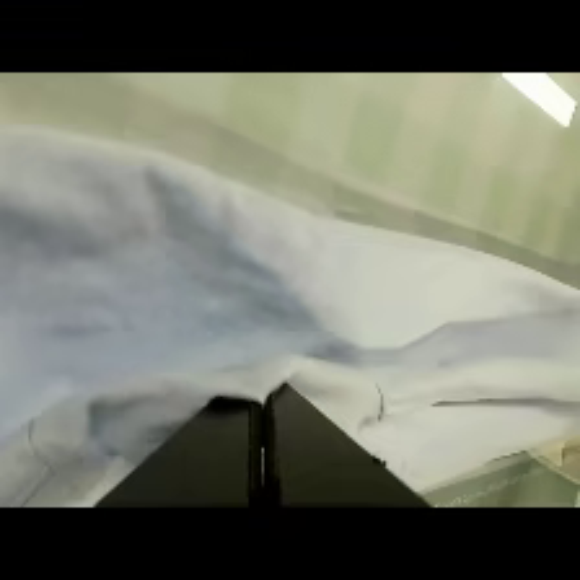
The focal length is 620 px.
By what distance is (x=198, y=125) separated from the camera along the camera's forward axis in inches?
9.01

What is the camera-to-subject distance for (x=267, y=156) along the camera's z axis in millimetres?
253
